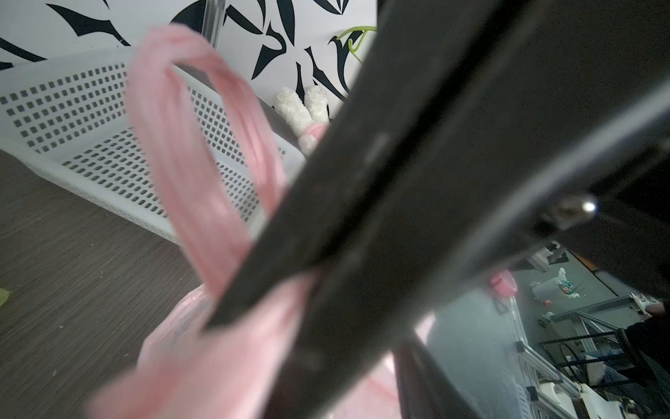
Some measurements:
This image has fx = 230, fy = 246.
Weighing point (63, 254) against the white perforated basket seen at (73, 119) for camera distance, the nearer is point (63, 254).
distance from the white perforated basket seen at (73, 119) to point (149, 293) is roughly 10.4 inches
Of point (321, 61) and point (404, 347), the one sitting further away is point (321, 61).
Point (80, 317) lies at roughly 10.6 inches from the camera.
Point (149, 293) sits 12.4 inches from the camera.
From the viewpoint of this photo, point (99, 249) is 12.2 inches away.
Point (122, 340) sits 10.9 inches from the camera.
